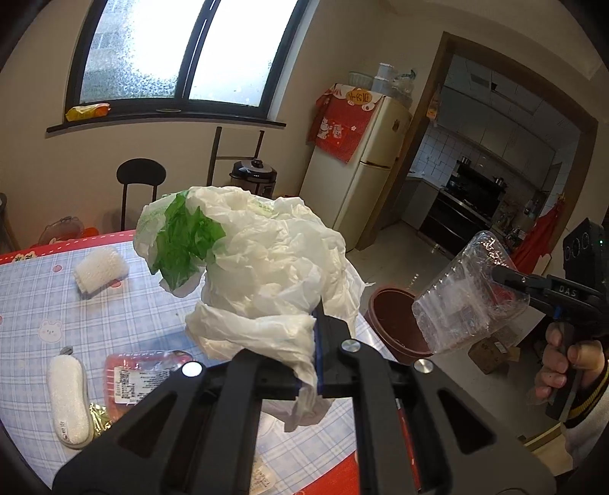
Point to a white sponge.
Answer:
(70,400)

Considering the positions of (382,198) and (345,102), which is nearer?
(345,102)

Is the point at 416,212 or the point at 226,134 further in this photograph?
the point at 416,212

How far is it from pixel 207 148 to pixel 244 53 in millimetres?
715

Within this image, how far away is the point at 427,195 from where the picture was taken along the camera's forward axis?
115.82 inches

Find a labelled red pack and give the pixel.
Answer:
(141, 377)

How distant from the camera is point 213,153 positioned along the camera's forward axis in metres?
1.342

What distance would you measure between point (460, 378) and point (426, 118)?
212.8cm

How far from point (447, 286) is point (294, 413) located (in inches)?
10.61

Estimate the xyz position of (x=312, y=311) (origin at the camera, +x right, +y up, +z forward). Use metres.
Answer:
(0.003, -0.030, 0.102)

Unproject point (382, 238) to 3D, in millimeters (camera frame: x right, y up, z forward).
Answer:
(921, 68, 2684)

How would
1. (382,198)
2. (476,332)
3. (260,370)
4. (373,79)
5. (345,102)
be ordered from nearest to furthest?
(260,370), (476,332), (373,79), (345,102), (382,198)

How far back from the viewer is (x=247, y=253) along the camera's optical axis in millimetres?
107

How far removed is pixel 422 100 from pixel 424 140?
2.050 meters

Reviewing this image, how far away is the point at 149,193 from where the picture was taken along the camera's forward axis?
1.159 metres

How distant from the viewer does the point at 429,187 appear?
2896 millimetres

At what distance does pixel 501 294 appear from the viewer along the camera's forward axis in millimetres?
194

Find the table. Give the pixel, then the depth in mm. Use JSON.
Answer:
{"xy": [114, 316], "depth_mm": 301}

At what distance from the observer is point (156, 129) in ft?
3.170

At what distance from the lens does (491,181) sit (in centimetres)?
253.2
